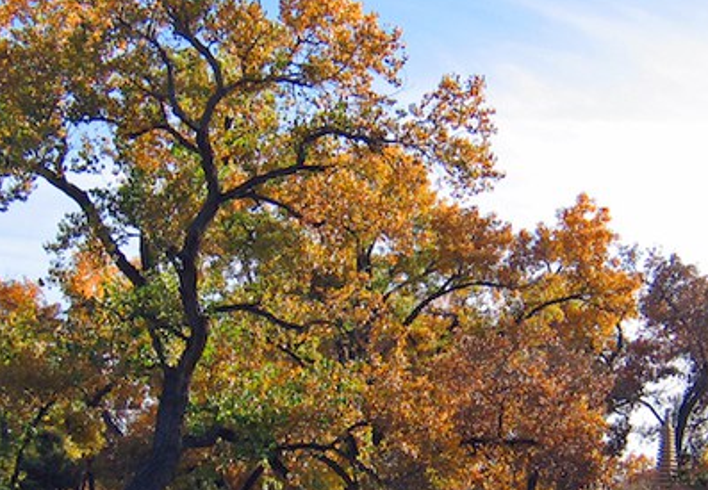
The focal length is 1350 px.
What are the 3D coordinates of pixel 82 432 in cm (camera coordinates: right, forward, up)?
(-811, 4105, -563)

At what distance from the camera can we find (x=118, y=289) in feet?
85.3

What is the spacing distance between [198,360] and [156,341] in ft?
3.33

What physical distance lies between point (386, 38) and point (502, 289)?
19690 millimetres

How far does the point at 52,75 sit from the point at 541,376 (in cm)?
1975

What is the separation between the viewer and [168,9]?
78.1ft

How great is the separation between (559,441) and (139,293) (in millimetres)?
18369

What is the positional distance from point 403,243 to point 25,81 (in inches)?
674

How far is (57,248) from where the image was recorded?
2616cm

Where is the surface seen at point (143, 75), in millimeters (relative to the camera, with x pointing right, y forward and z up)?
(-3728, 24663, 3006)

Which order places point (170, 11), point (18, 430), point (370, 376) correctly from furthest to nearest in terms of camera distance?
1. point (18, 430)
2. point (370, 376)
3. point (170, 11)

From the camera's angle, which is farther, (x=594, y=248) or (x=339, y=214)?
(x=594, y=248)

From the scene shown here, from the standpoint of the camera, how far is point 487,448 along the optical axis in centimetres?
3895

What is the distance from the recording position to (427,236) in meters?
40.2

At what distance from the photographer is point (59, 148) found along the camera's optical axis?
25118 mm

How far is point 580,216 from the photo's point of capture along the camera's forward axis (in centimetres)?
4278

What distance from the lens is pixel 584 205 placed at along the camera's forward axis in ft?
141

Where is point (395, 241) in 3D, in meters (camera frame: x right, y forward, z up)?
(1.20, 39.57, 0.10)

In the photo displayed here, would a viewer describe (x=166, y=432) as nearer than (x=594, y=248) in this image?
Yes

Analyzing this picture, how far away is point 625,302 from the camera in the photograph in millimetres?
42393

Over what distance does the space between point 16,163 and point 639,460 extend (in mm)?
26191

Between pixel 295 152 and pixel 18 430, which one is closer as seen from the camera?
pixel 295 152

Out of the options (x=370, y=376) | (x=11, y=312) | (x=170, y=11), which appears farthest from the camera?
(x=11, y=312)
